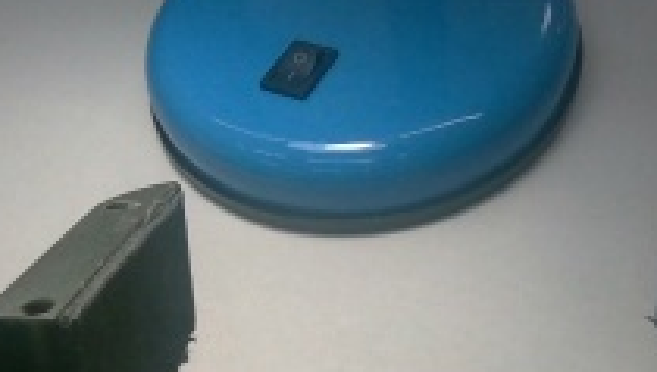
Prompt: Distance of the small black switch from the lens, in m? Round it. Digits only.
Response: 0.20

Prompt: Estimate how far from the lens point (442, 14) is. I need it in m. Round it. Digits only.
Response: 0.21

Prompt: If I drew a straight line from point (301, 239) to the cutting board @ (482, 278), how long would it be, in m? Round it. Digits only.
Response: No cutting board visible

Prompt: How distant is point (348, 289) from point (154, 329), in m? Round it. Digits only.
Response: 0.10

